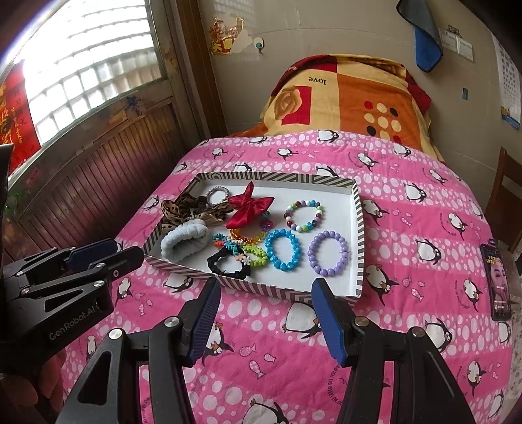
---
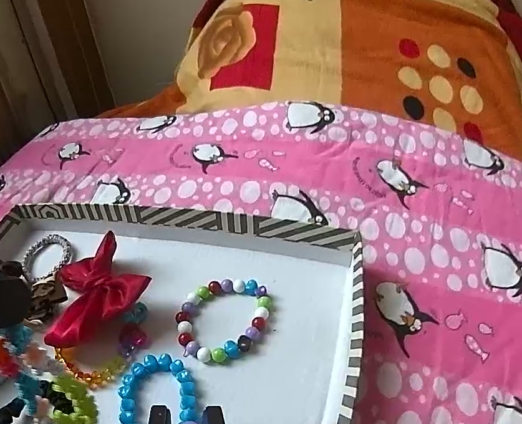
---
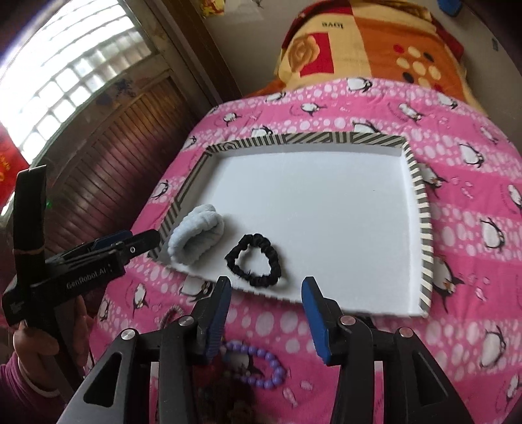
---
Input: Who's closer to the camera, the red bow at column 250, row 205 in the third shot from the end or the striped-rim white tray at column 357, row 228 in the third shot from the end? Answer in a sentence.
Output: It's the striped-rim white tray.
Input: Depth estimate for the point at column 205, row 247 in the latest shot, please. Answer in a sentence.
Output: I'd estimate 9.8 inches.
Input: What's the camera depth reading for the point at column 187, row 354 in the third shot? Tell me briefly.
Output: Estimated at 2.4 inches.
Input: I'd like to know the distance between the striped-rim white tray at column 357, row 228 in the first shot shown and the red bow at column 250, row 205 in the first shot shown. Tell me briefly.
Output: About 6.9 inches, straight-line.
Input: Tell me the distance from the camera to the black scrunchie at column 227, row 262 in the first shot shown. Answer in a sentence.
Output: The black scrunchie at column 227, row 262 in the first shot shown sits about 11.4 inches away.
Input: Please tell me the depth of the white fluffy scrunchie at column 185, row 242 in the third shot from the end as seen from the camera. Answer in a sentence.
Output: That's 11.8 inches.
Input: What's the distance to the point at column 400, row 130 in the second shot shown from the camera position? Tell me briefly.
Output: Looks like 15.3 inches.
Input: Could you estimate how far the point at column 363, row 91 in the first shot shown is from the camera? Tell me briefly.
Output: About 17.1 inches.
